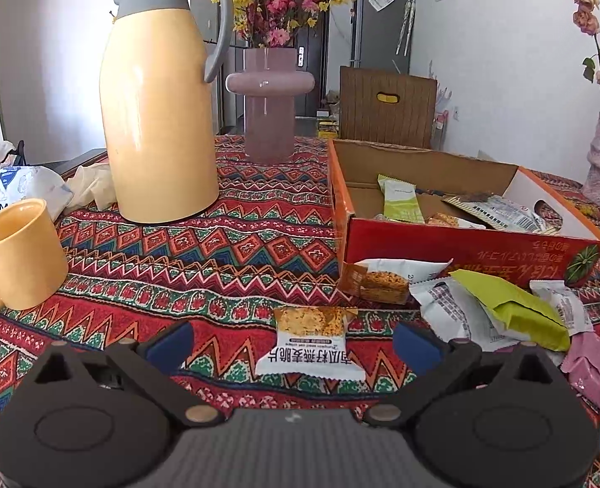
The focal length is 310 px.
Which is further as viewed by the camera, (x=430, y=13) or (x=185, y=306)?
(x=430, y=13)

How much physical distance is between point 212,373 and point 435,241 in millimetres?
191

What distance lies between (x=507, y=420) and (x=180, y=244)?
0.313 meters

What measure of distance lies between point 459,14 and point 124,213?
221.7 cm

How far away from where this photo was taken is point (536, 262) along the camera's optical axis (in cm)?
24.2

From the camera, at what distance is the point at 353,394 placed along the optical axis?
0.181 m

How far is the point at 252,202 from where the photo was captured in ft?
1.304

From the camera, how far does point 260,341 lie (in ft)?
0.693

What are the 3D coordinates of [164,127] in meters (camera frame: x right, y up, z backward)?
(-0.143, 0.123, -0.293)

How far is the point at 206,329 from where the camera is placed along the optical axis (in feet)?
0.712

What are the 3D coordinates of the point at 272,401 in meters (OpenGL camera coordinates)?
(-0.016, -0.095, -0.171)

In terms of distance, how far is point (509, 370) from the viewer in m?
0.066

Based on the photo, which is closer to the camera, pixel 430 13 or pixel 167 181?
pixel 167 181

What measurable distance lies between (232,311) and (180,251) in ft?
0.331

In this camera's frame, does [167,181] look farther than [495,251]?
Yes

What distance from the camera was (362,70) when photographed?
3.569 feet

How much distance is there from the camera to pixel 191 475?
0.129ft

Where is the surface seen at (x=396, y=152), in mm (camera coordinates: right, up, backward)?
(137, 130, -417)

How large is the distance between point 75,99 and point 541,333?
3602 millimetres

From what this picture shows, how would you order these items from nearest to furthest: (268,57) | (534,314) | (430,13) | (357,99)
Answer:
1. (534,314)
2. (268,57)
3. (357,99)
4. (430,13)

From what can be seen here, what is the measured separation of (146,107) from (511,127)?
1.491m

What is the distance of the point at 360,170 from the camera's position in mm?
434

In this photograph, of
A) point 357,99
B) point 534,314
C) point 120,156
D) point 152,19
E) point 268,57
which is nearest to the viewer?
point 534,314
